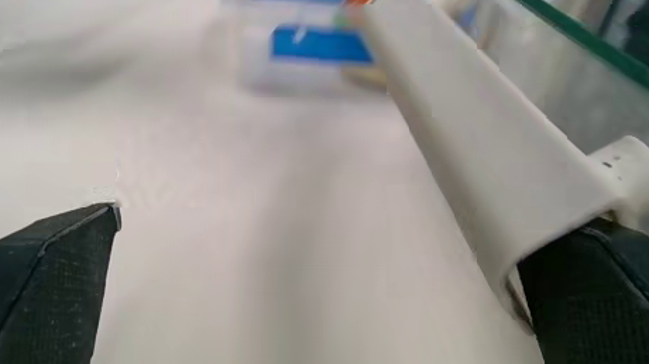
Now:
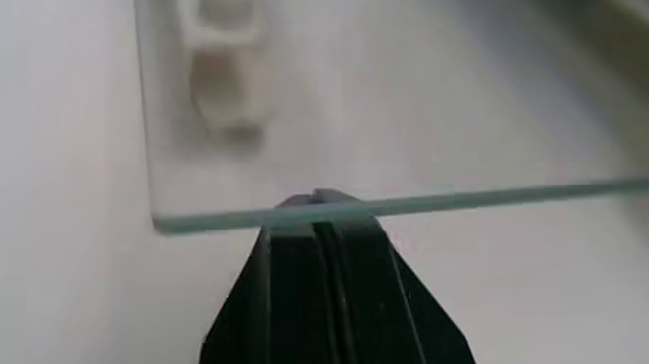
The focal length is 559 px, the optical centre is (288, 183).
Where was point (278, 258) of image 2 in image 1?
on the gripper
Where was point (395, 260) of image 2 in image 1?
on the gripper
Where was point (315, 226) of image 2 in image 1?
on the gripper
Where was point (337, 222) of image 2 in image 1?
on the gripper
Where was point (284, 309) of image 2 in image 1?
on the gripper
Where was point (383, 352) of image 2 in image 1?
on the gripper
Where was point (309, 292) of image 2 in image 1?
on the gripper
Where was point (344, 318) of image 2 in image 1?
on the gripper
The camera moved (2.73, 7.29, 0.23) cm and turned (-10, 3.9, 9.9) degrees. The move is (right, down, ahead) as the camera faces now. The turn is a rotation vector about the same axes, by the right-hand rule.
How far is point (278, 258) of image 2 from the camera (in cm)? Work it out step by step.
Match in image 1: it moves with the camera, so can't triangulate
Depth by eye ≈ 7.0 cm
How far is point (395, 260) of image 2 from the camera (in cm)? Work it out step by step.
Match in image 1: it moves with the camera, so can't triangulate
Depth by eye ≈ 7.2 cm
